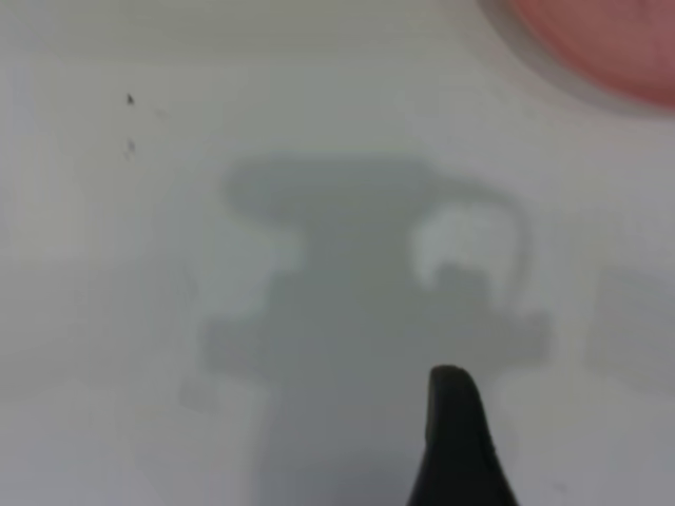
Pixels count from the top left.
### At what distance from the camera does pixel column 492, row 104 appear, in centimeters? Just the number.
29.0

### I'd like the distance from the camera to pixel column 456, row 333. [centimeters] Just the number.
29.8

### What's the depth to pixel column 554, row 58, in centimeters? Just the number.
28.8

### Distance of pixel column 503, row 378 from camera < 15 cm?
no

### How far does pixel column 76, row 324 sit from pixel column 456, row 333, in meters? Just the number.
0.176

